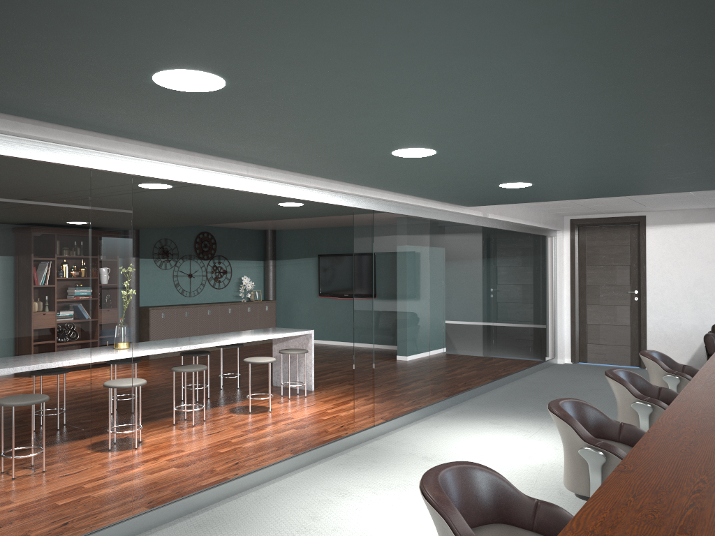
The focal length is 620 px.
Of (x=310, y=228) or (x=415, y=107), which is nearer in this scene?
(x=415, y=107)

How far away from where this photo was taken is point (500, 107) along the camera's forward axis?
2.52 metres

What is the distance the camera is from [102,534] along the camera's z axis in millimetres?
3058

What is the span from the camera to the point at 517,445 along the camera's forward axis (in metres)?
4.86

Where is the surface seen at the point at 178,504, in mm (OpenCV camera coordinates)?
(-995, 1317, 3440)

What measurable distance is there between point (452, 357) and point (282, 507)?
3123 mm

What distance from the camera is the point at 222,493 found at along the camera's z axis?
3.71 m

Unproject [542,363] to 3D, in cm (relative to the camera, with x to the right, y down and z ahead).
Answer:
(257, 133, 860)

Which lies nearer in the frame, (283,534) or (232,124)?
(232,124)

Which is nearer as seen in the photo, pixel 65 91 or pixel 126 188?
pixel 65 91

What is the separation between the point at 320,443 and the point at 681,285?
5913mm

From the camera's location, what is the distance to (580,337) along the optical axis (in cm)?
917

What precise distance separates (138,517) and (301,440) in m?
1.94

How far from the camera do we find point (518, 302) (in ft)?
25.9

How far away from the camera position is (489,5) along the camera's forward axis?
1.56 m

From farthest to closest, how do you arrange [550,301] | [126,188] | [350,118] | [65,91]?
[550,301] → [126,188] → [350,118] → [65,91]

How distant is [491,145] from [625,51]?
4.57ft

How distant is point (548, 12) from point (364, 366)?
3746 millimetres

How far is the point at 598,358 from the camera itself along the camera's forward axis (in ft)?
29.6

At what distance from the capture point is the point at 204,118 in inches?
106

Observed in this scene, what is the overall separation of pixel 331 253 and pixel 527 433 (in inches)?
276

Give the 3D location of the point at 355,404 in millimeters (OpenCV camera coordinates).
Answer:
(-14, 1084, 4917)

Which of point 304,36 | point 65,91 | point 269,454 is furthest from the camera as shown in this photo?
point 269,454
